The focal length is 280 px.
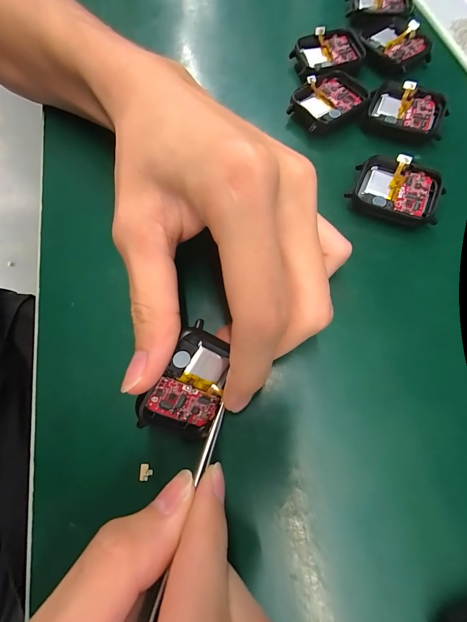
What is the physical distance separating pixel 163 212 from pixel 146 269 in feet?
0.077

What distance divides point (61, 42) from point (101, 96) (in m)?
0.040

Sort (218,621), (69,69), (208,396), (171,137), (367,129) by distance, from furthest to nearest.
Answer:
(367,129) > (69,69) > (208,396) > (171,137) > (218,621)

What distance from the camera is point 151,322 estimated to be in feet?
0.347

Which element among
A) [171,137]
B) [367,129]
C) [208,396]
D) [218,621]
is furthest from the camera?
[367,129]

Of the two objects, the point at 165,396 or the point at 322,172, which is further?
the point at 322,172

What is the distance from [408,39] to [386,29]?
0.056 ft

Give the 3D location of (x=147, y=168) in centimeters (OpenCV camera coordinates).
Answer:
(-3.3, -5.5, 10.8)

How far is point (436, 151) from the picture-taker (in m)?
0.173

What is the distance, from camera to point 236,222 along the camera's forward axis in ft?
0.286

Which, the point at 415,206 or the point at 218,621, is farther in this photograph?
the point at 415,206

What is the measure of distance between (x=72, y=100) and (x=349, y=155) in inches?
6.67

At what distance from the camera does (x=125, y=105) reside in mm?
125

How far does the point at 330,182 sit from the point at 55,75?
16.8 centimetres

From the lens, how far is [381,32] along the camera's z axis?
0.201 m

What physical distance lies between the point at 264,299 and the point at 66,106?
7.51 inches

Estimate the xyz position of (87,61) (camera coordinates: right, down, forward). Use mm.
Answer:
(-70, -119, 136)

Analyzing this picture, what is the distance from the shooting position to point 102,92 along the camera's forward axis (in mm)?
135

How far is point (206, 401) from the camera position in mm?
125

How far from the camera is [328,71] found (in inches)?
7.35

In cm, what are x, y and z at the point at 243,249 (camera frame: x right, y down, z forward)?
(0.3, -1.9, 8.8)

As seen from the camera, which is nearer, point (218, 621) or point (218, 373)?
point (218, 621)

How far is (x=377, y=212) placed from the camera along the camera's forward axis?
15.6 cm
